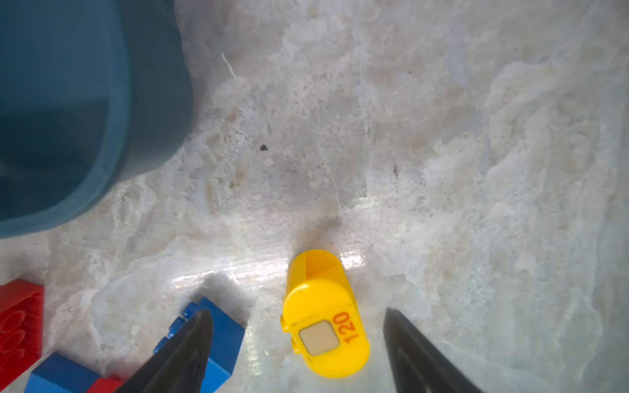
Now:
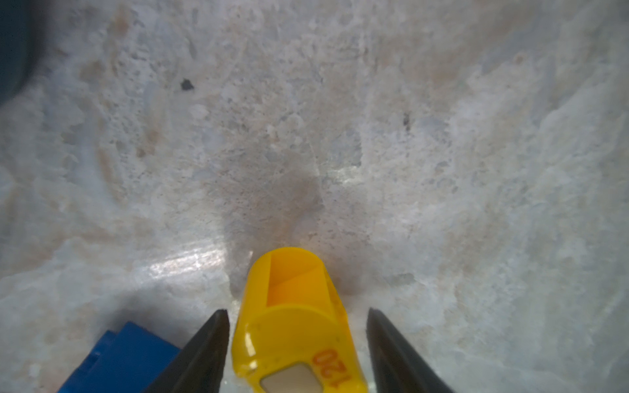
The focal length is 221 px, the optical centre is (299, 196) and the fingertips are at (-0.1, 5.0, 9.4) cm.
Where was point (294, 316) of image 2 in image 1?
[323, 287]
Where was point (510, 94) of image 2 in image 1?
[462, 155]
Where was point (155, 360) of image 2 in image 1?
[218, 328]
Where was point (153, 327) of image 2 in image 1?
[219, 303]
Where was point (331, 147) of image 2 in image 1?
[347, 185]
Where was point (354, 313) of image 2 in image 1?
[364, 303]
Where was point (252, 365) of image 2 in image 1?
[295, 320]
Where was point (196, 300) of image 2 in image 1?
[251, 284]
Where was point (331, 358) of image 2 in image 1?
[345, 319]
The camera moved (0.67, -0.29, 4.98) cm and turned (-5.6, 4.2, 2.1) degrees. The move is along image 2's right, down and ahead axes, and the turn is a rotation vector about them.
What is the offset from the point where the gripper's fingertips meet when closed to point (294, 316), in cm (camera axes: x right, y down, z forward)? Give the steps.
In image 1: (323, 287)
Lens distortion: small
With the camera's turn undone = (323, 287) rotated by (5.6, -4.2, -2.1) degrees = (309, 262)
Disparity in y = 262 - 316 = -54 px
Pixels from centre = 262 - 196 = 66 px
Depth = (focal length · move down - pixels from centre · move ahead) / disparity = (221 · (-0.29) - 66 · 4.98) / (-54) = (-64.09 - 328.68) / (-54) = -392.77 / (-54) = 7.3 cm
Right of the camera ≈ -0.1 cm
Down from the camera ≈ 3.7 cm
From the fingertips = (right, down, depth) - fingertips = (-0.1, 3.7, 7.3) - (-0.1, 5.0, 9.4) = (0.0, -1.3, -2.1) cm
Is that point where the fingertips would close? no
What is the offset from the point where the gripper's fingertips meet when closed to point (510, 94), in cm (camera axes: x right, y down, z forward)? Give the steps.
In image 1: (462, 155)
Lens distortion: small
With the camera's turn undone = (462, 155) rotated by (5.6, -4.2, -2.1) degrees = (440, 129)
Disparity in x = 440 - 510 = -70 px
Pixels from centre = 440 - 299 = 141 px
Depth = (focal length · move right - pixels from centre · move ahead) / disparity = (221 · 0.67 - 141 · 4.98) / (-70) = (148.07 - 702.18) / (-70) = -554.11 / (-70) = 7.9 cm
Right of the camera ≈ 7.6 cm
Down from the camera ≈ -3.4 cm
From the fingertips = (right, down, depth) - fingertips = (7.6, -3.4, 7.9) - (-0.1, 5.0, 9.4) = (7.7, -8.4, -1.5) cm
Is that point where the fingertips would close? no
